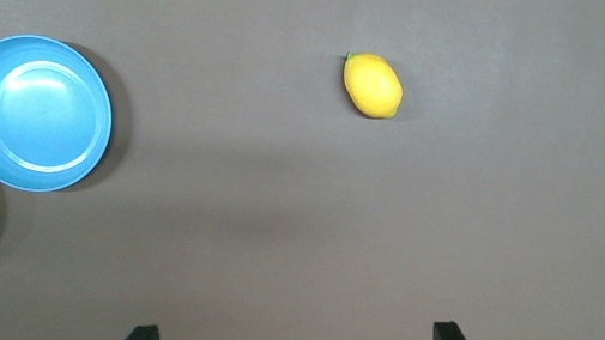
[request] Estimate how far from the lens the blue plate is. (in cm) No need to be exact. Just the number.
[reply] 59
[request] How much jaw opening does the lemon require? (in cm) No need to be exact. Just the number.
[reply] 7
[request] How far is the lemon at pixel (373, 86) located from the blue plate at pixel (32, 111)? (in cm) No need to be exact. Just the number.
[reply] 44
